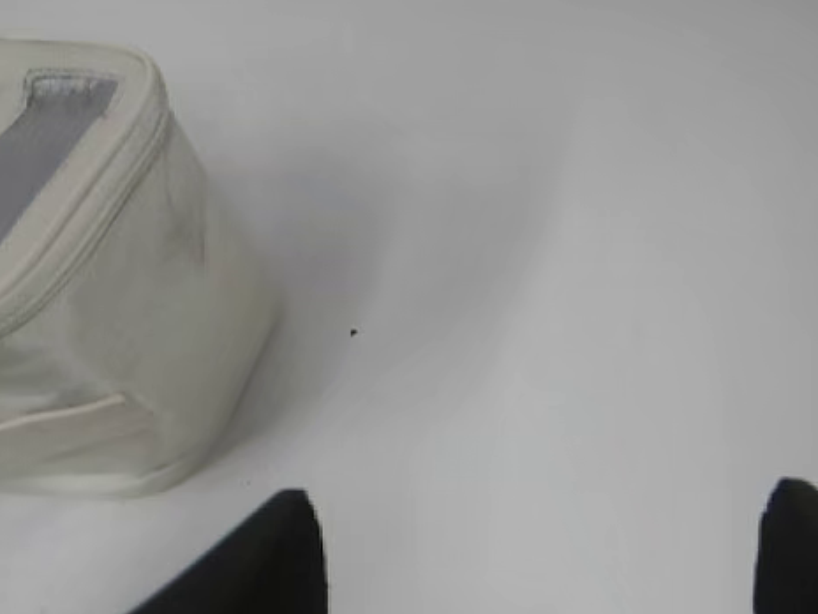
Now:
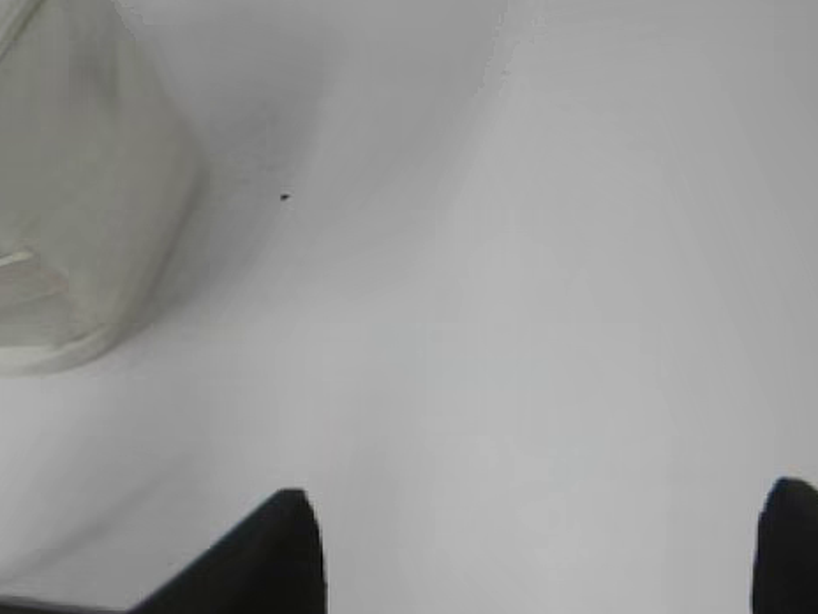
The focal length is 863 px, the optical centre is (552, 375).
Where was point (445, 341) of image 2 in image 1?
[499, 467]
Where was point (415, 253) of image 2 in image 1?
[471, 381]
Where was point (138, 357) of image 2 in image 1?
[215, 484]
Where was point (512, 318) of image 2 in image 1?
[563, 444]
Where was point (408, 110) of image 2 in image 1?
[465, 245]
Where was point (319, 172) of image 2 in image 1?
[384, 305]
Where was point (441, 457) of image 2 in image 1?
[495, 583]
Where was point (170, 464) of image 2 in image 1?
hidden
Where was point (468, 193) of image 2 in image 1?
[521, 323]
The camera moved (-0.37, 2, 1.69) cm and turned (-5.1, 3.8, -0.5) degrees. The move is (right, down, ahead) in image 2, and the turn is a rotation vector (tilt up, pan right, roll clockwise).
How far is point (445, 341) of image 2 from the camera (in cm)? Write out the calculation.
Same point in image 1: (499, 467)
Lens distortion: small
Without the rotation = (499, 467) rotated by (5.1, -3.8, 0.5) degrees = (441, 389)
Disparity in y = 389 − 341 = 48 px
Pixels from centre = 389 − 375 = 14 px
Depth = (focal length × move down − pixels from centre × move ahead) / disparity = (863 × 2 − 14 × 1.69) / 48 = (1726 − 23.66) / 48 = 1702.34 / 48 = 35.5 cm
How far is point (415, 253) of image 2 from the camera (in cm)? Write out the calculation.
Same point in image 1: (471, 381)
Lens distortion: small
Without the rotation = (471, 381) rotated by (5.1, -3.8, 0.5) degrees = (413, 303)
Disparity in y = 303 − 253 = 50 px
Pixels from centre = 303 − 375 = -72 px
Depth = (focal length × move down − pixels from centre × move ahead) / disparity = (863 × 2 − (-72) × 1.69) / 50 = (1726 − (-121.68)) / 50 = 1847.68 / 50 = 37.0 cm
